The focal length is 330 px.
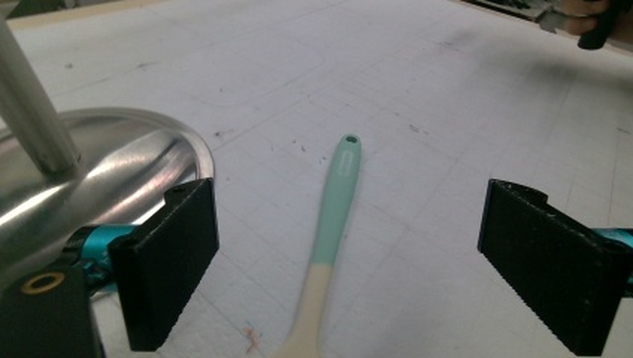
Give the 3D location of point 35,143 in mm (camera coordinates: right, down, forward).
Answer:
(-131, -16, 150)

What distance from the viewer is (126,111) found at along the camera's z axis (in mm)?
226

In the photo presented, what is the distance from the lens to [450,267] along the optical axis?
0.167 m

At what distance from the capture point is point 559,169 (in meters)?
0.239

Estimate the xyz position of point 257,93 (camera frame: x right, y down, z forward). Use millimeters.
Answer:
(-49, -71, 267)

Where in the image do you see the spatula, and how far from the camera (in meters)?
(329, 224), 0.178 meters

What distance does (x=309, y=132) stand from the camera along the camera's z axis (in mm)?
237

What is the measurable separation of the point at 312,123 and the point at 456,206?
0.117m

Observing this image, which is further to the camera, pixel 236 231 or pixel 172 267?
pixel 236 231

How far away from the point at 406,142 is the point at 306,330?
6.15 inches

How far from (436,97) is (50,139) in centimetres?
28.1

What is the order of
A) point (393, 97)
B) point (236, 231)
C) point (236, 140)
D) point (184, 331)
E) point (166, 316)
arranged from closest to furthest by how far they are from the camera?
point (166, 316) < point (184, 331) < point (236, 231) < point (236, 140) < point (393, 97)

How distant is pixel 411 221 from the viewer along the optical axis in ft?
0.612

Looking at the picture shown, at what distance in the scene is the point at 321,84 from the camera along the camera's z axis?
290 mm

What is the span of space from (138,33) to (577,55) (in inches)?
20.86

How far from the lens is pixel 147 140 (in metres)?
0.202

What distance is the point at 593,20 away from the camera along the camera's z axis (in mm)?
315

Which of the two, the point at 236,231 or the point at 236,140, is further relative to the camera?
the point at 236,140
